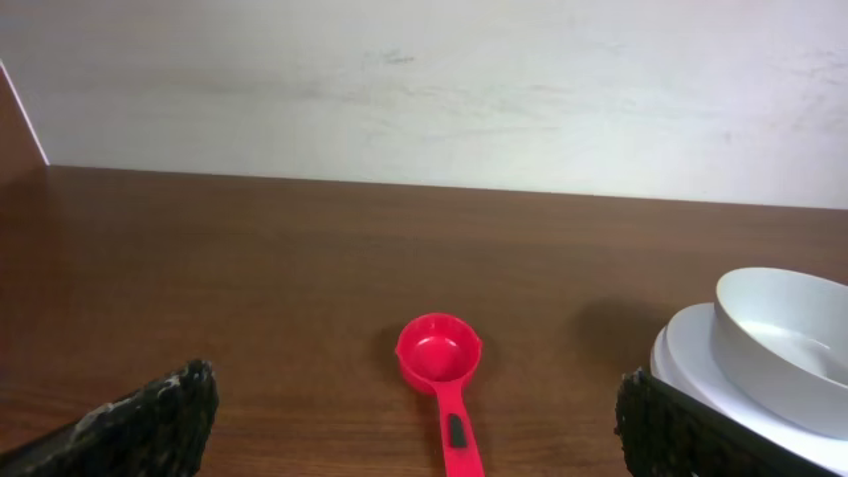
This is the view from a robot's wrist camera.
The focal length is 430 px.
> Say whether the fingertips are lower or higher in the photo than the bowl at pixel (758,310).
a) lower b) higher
a)
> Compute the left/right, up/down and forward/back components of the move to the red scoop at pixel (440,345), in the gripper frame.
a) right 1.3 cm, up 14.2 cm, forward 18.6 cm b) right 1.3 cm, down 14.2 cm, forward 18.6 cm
b)
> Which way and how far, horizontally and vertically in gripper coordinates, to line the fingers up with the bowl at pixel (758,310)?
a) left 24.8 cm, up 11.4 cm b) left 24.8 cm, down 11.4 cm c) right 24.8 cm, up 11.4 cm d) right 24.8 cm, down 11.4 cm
d)
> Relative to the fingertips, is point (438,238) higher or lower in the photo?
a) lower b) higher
b)
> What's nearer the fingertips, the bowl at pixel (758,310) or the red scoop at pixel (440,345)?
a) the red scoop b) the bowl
a)
